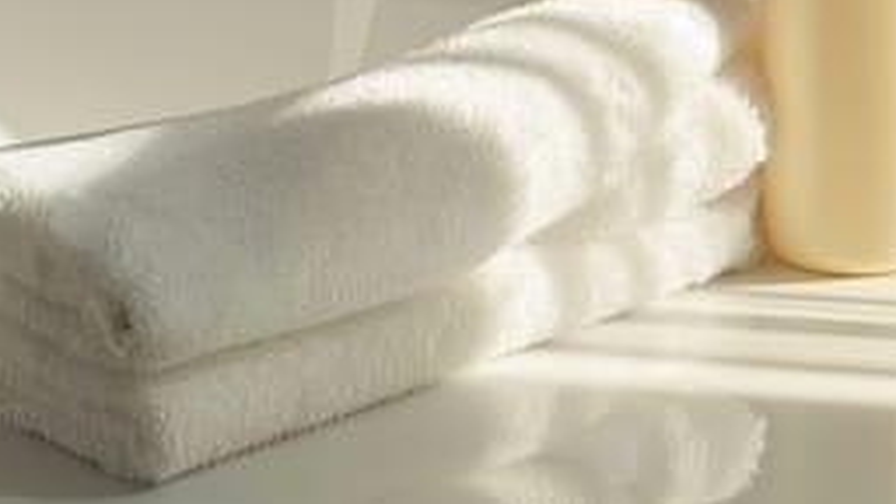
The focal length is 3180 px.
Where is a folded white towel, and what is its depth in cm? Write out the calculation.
Position in the image: (624, 208)
Edge pixels: (1, 320), (757, 145)
Span in pixels = √((757 - 1)² + (320 - 145)²) = 776 px
Actual span ≈ 23.1 cm
Distance = focal length × actual span / span in pixels = 3180 × 23.1 / 776 = 94.7 cm
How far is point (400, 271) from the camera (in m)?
0.849
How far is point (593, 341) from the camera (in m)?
0.931
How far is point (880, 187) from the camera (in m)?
0.982
